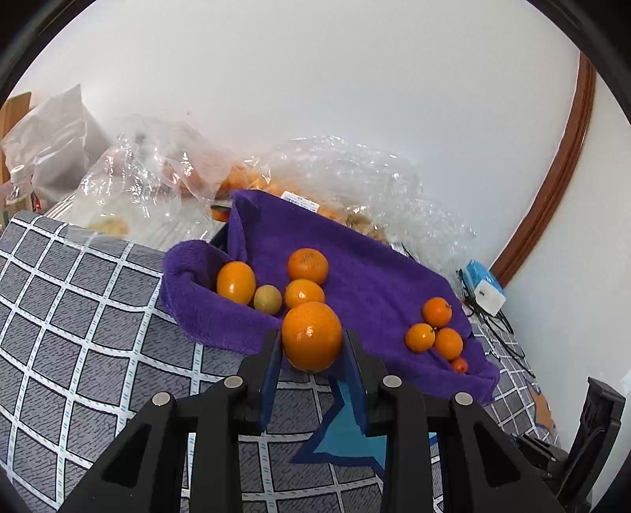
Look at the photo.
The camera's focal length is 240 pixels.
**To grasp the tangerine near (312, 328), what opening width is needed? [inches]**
About 1 in.

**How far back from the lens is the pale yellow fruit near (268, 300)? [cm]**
About 18 cm.

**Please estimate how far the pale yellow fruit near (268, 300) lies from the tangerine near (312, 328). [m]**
About 0.08 m.

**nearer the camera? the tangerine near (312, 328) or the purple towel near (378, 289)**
The tangerine.

